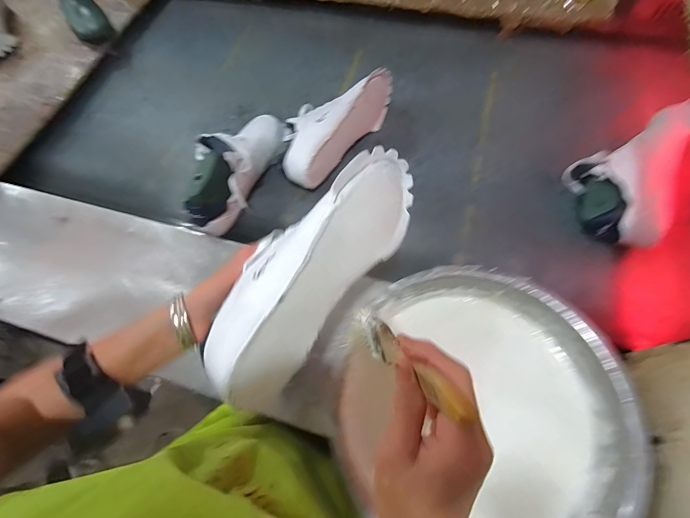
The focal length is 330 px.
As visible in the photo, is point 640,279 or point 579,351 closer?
point 579,351

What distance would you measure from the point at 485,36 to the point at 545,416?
0.847 meters

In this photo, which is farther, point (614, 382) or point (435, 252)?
point (435, 252)

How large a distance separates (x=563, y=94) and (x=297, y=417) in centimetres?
81.8

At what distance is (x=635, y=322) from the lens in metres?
0.535

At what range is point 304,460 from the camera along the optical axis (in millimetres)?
424

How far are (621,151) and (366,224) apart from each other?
529mm

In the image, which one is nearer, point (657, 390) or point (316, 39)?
point (657, 390)

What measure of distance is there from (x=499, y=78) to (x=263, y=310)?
2.527ft

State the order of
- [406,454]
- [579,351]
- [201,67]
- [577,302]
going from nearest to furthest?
[406,454]
[579,351]
[577,302]
[201,67]

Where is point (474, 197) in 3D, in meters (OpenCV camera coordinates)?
(0.242, -0.116, 0.627)

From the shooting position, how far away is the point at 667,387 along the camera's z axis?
366 mm

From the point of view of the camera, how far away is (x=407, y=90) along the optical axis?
0.761 meters

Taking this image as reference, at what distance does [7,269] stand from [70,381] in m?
0.445

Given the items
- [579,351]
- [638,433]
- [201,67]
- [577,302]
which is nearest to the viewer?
[638,433]

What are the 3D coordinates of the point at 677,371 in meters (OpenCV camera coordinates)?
(0.356, 0.120, 0.357)

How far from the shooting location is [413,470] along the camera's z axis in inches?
7.69

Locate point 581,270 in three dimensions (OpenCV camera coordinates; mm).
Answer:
(392, 20, 554)

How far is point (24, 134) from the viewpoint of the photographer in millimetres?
736

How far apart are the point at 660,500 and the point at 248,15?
122.5 cm

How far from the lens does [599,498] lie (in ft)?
1.173

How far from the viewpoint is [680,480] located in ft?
1.062

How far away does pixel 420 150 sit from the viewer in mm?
695
